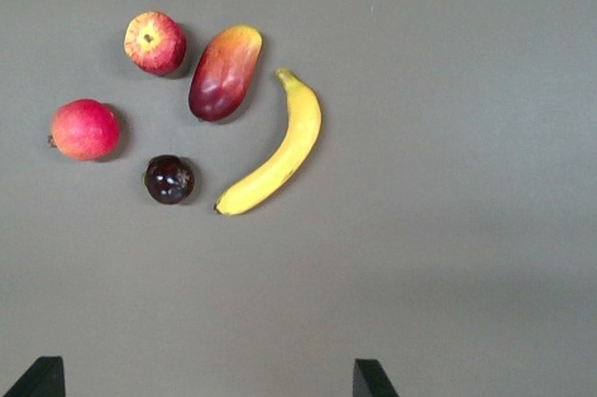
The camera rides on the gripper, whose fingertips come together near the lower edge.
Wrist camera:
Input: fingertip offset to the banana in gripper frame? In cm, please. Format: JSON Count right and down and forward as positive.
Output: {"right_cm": 1.6, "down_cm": -3.1, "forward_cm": 42.2}
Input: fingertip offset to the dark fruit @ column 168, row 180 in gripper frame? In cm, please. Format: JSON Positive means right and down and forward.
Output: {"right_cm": -7.3, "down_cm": -4.8, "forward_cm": 42.1}
